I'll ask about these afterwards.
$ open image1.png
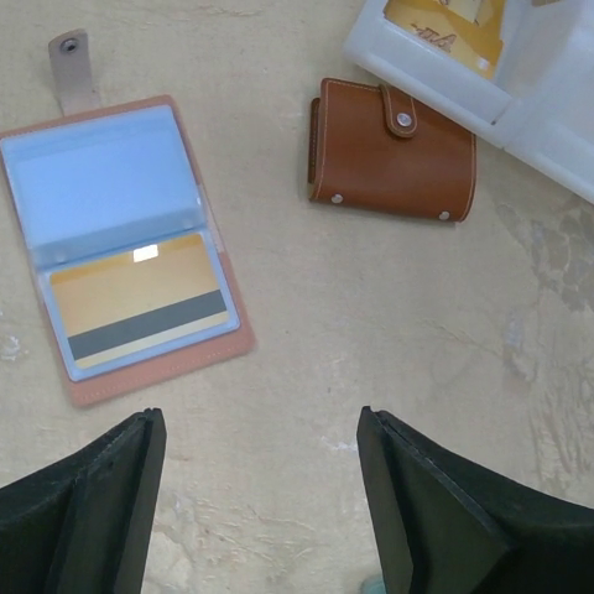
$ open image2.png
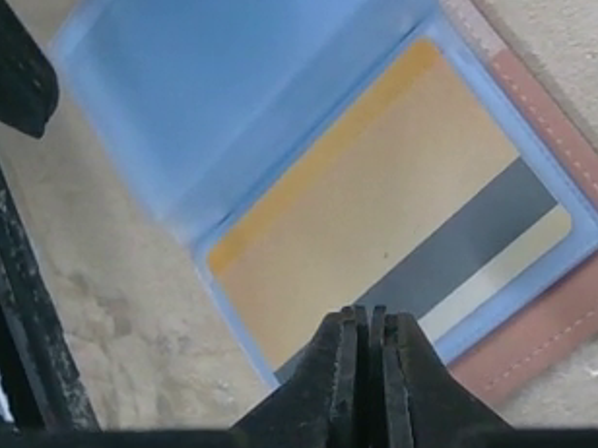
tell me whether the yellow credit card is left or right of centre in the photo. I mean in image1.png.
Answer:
left
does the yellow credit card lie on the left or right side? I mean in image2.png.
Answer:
right
